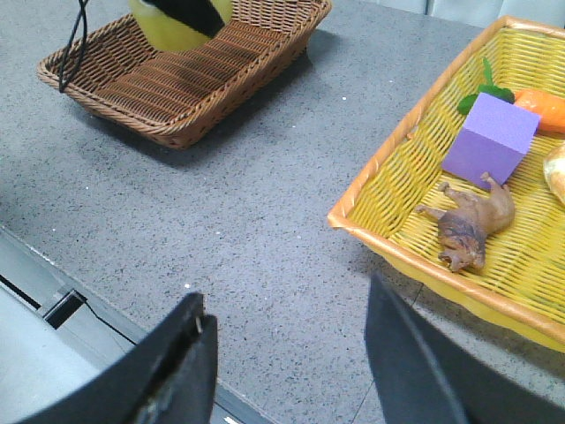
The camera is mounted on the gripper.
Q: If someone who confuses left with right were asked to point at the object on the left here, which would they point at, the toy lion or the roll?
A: the toy lion
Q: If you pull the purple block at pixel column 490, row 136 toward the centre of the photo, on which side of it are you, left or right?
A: left
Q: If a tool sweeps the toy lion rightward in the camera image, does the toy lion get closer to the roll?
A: no
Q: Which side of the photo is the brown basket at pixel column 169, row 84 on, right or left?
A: left
